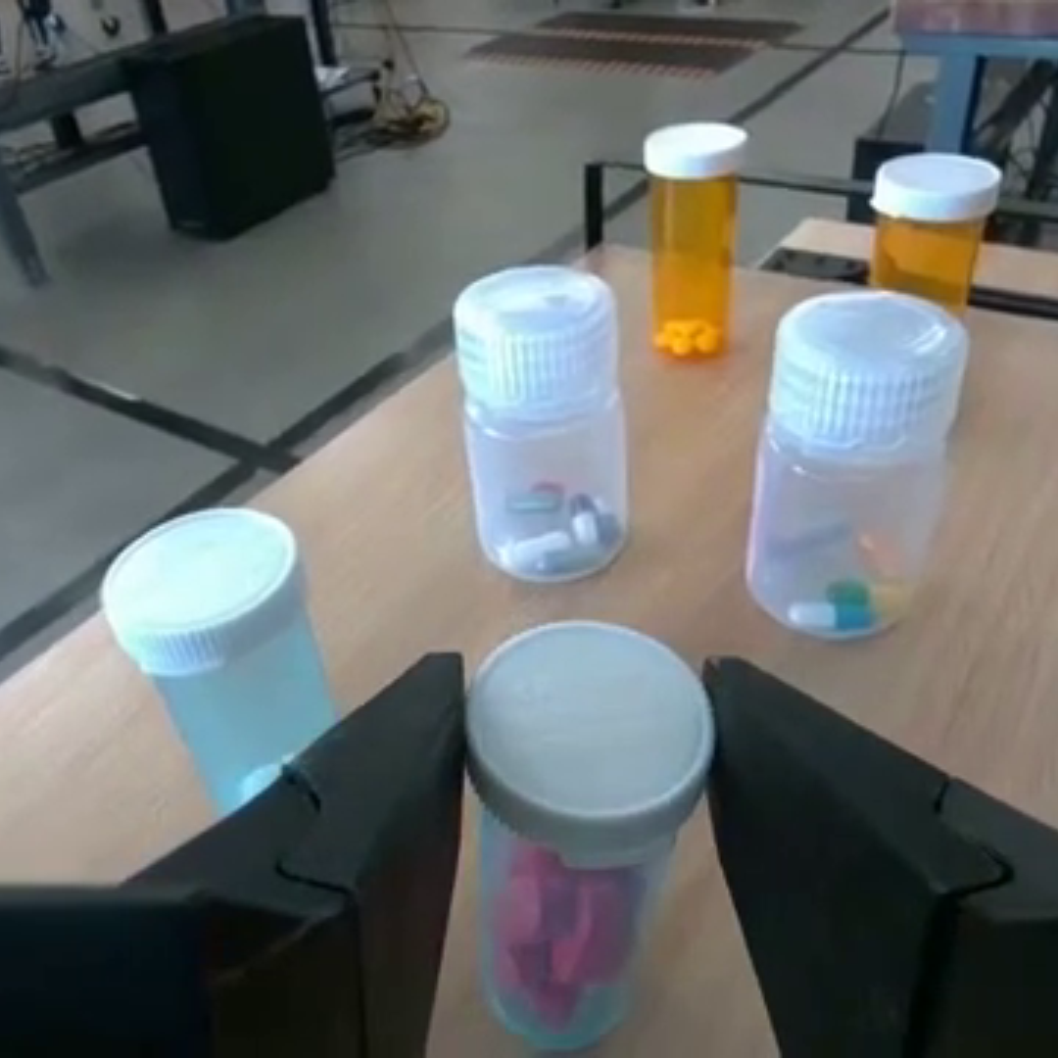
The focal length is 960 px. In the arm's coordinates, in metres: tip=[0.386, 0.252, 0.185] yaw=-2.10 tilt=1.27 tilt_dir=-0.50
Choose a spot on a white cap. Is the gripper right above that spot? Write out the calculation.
White cap: at (586, 700)
Where the gripper would land: (599, 703)
Offset right in the picture ≈ -0.001 m
Offset up in the picture ≈ -0.005 m
Picture right, in the arm's axes = (cos(yaw), sin(yaw)) = (cos(-2.10), sin(-2.10)) = (-0.505, -0.863)
Picture up, in the arm's axes = (-sin(yaw), cos(yaw)) = (0.863, -0.505)
Move = offset right × picture right + offset up × picture up = -0.001 × (-0.505, -0.863) + (-0.005) × (0.863, -0.505) = (-0.004, 0.003) m
Goal = tip + move = (0.386, 0.252) + (-0.004, 0.003) = (0.382, 0.255) m
Distance to move = √((-0.004)² + 0.003²) = 0.005 m
Lined up (within 0.02 m)? 0.005 < 0.02, so yes
